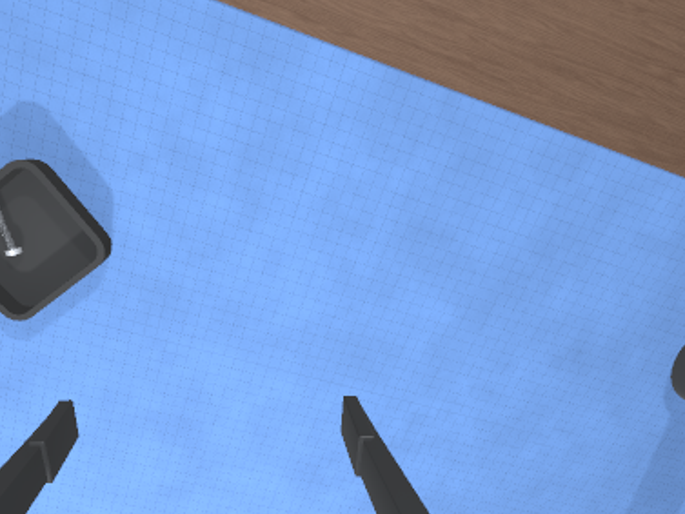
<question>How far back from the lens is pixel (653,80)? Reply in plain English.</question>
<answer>It's about 123.5 cm away.</answer>
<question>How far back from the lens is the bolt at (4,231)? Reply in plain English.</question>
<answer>It's about 27.6 cm away.</answer>
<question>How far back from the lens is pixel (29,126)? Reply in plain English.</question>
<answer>It's about 27.6 cm away.</answer>
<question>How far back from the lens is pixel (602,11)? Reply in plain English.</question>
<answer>It's about 116.1 cm away.</answer>
